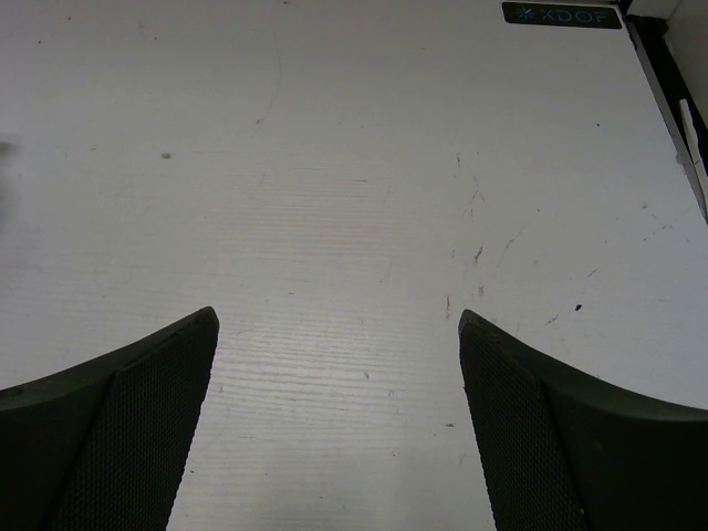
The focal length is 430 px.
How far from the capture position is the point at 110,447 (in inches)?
3.39

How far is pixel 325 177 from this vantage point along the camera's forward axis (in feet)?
1.022

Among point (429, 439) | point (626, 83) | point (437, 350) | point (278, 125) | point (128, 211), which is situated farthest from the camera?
point (626, 83)

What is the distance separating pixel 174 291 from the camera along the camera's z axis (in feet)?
0.877

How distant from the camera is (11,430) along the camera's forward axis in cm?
6.2

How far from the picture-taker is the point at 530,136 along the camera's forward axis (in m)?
0.336

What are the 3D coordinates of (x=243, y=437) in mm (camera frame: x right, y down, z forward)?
(-59, 88, 229)

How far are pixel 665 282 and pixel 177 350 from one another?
0.298 m

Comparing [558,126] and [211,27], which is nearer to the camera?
[558,126]

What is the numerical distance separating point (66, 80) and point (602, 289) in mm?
438

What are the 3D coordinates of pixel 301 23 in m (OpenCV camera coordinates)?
(-0.049, -0.228, 0.394)

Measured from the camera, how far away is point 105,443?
8.5 cm

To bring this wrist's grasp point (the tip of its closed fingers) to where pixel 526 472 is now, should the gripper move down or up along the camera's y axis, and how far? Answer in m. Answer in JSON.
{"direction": "down", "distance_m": 0.025}

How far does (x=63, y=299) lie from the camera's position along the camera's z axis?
0.263 m

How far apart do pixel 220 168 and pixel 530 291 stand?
0.230m

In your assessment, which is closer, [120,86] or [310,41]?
[120,86]

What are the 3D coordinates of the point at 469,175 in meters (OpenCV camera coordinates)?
(0.084, -0.071, 0.316)

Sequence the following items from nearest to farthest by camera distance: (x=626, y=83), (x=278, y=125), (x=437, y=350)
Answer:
(x=437, y=350)
(x=278, y=125)
(x=626, y=83)

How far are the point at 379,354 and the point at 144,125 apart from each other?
9.93 inches

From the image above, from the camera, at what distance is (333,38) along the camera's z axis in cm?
38.6

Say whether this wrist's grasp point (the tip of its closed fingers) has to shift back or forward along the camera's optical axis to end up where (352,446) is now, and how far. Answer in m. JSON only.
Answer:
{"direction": "forward", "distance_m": 0.079}

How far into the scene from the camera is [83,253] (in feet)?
0.913

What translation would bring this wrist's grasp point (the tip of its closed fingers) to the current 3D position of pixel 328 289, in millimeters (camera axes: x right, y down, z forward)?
(-10, -6, 121)

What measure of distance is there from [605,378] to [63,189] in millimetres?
374

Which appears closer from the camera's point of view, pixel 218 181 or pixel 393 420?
pixel 393 420

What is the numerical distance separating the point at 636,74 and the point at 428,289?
0.289 meters

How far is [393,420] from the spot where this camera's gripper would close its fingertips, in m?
0.110
